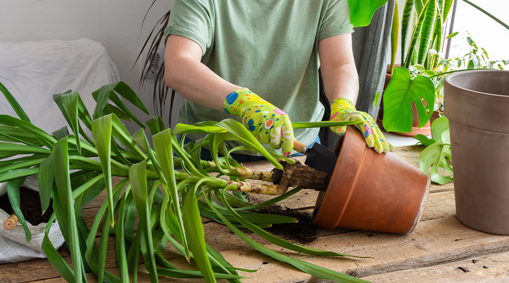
Question: Verify: width of the floral patterned gardening glove @ 261,119 > 4.5 inches?
(a) Yes (b) No
Answer: b

Question: Say the depth of the long green leaf @ 169,176.
(a) 31.4 inches (b) 55.7 inches
Answer: a

Question: Judging by the image, how wide do you think the terracotta pot @ 371,190 is?
(a) 16.5 inches (b) 8.0 inches (c) 3.8 inches (d) 1.8 inches
Answer: b

